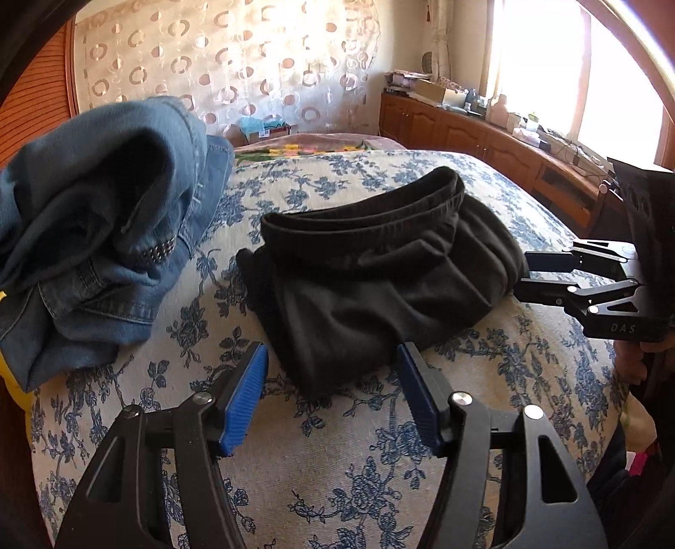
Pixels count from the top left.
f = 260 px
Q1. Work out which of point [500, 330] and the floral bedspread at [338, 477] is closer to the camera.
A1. The floral bedspread at [338, 477].

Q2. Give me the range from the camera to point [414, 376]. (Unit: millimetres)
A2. It's roughly 89 millimetres from the lens.

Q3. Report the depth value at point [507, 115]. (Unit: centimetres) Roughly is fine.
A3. Roughly 109 centimetres.

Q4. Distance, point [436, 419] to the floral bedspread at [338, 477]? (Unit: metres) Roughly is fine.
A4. Estimated: 0.06 metres.

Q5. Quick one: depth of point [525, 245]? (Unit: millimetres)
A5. Roughly 229 millimetres from the viewpoint.

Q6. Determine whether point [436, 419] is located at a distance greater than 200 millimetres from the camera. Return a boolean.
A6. False

